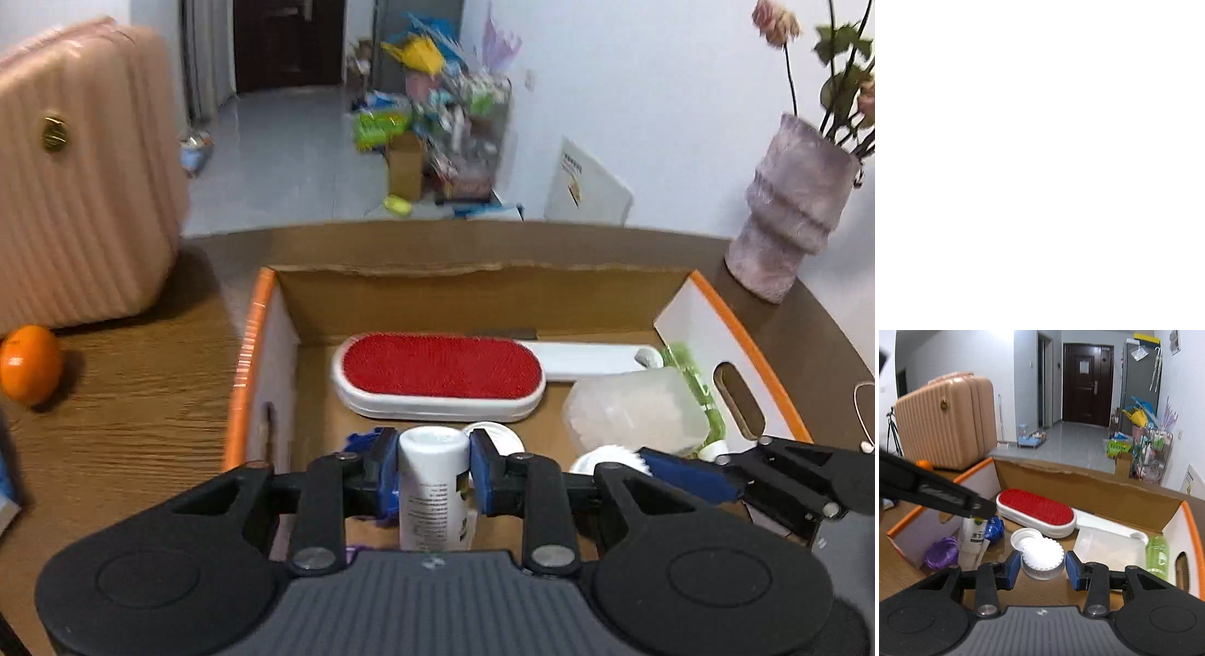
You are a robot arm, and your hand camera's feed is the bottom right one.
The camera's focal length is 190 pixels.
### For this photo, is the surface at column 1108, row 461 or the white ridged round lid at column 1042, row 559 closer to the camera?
Should be the white ridged round lid at column 1042, row 559.

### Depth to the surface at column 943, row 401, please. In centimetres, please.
33.5 centimetres from the camera.

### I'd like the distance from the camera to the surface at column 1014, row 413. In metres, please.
Looks like 2.553 metres.

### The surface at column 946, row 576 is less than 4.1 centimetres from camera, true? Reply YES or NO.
NO

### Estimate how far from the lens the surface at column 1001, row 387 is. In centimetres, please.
It's roughly 237.0 centimetres from the lens.

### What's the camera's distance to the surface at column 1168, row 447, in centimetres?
Somewhere near 146.1 centimetres.

